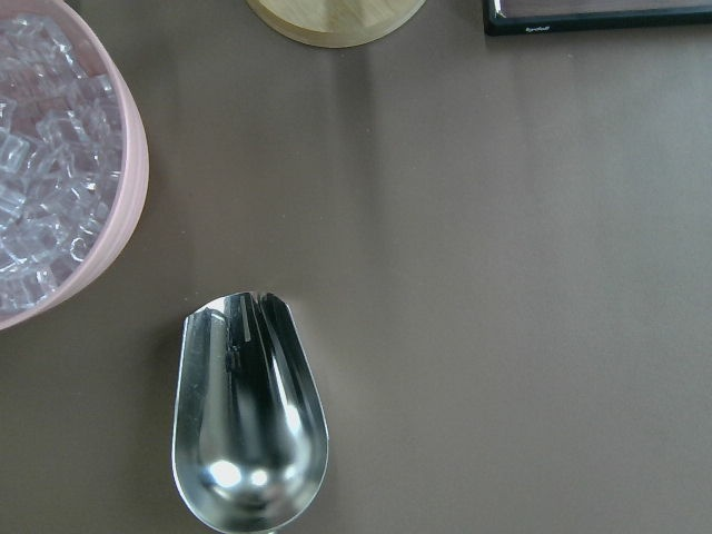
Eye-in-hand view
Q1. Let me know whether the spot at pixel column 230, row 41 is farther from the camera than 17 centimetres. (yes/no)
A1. Yes.

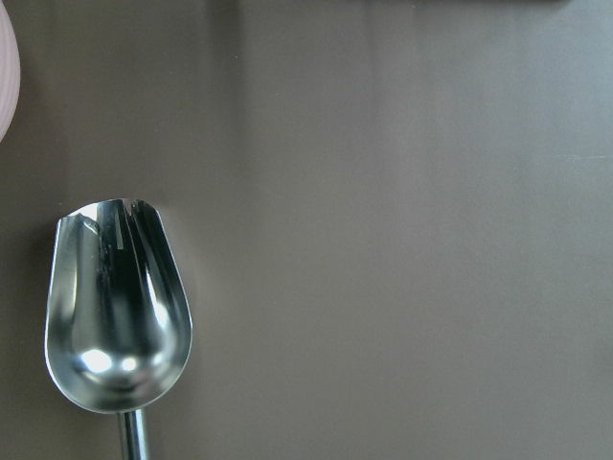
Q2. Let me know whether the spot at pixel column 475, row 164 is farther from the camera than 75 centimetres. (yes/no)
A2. No.

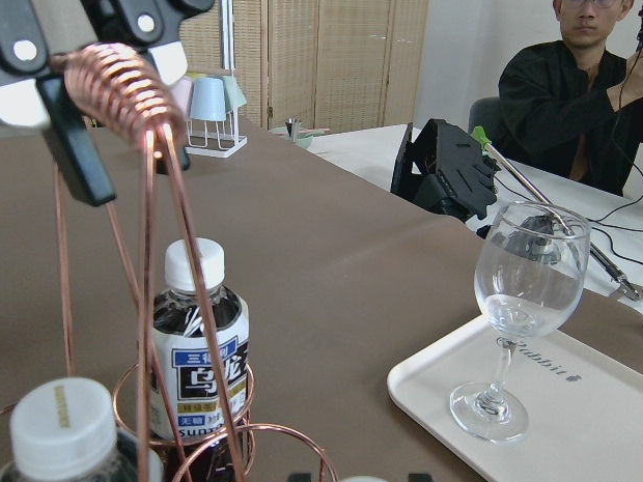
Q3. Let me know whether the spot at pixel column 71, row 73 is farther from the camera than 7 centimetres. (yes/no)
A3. Yes.

